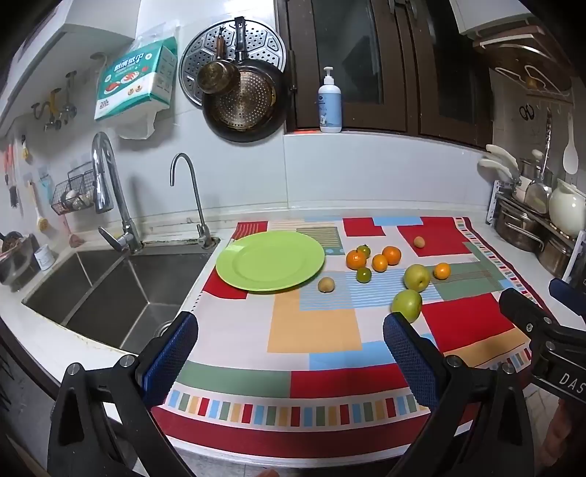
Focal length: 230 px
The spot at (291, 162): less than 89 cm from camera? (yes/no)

Yes

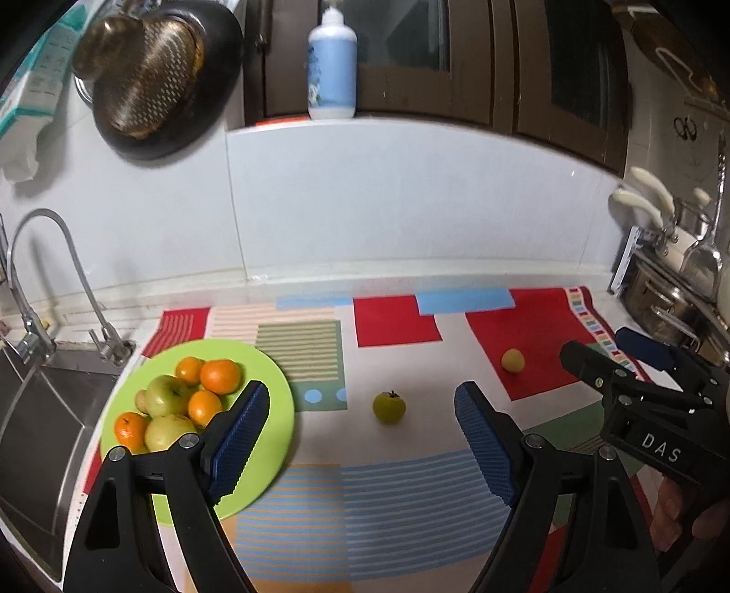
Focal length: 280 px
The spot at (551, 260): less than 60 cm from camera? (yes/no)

Yes

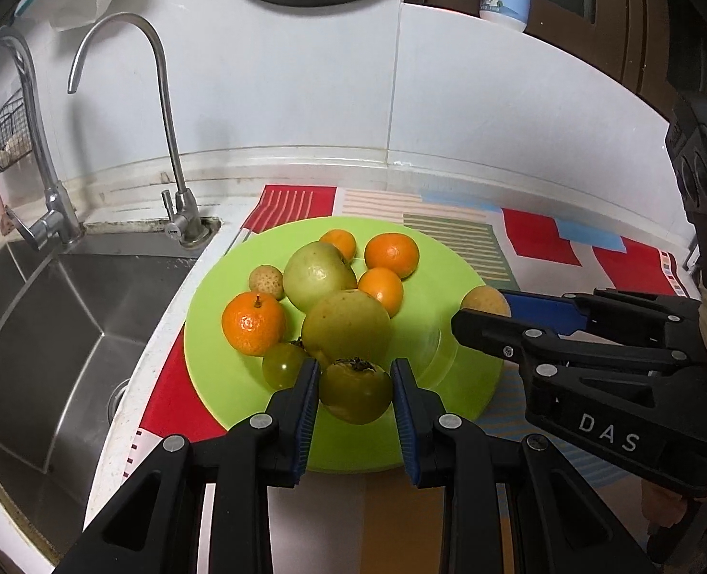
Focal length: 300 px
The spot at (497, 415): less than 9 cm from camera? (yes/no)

No

